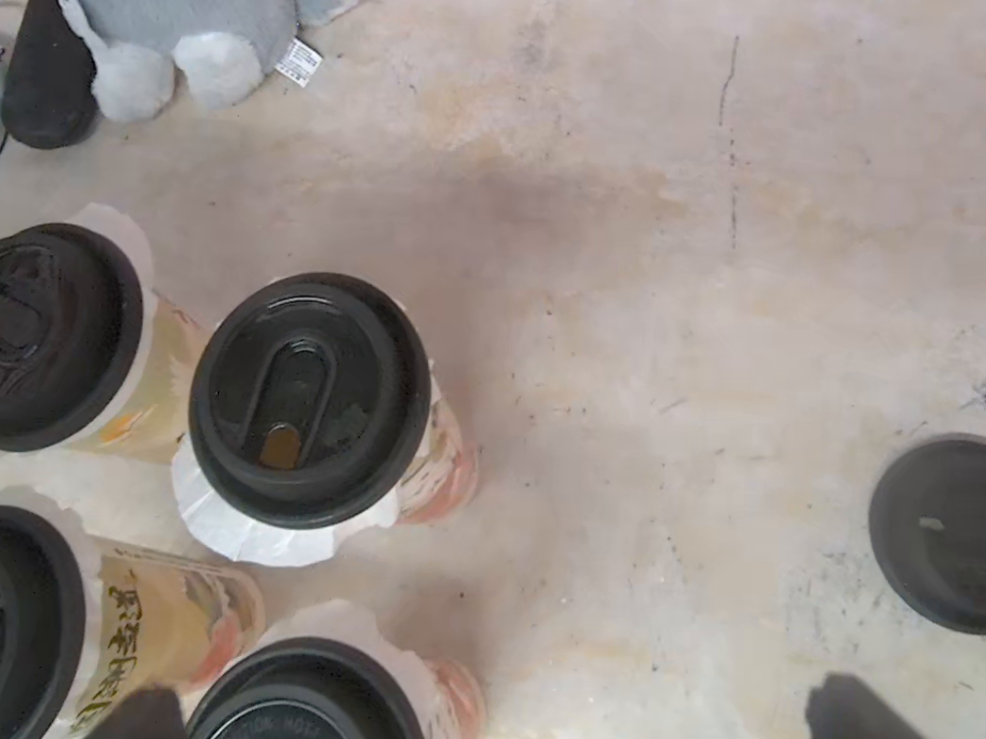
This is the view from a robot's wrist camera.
Q: Turn the image upside down: which of the cup or the black lid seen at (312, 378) would now appear higher?
A: the cup
Q: If the robot collected items in top-down order as shown in the photo, which of the cup or the black lid would be collected later?
A: the cup
Q: If the robot was trying to centre the black lid, did its aim overshoot to the left?
A: no
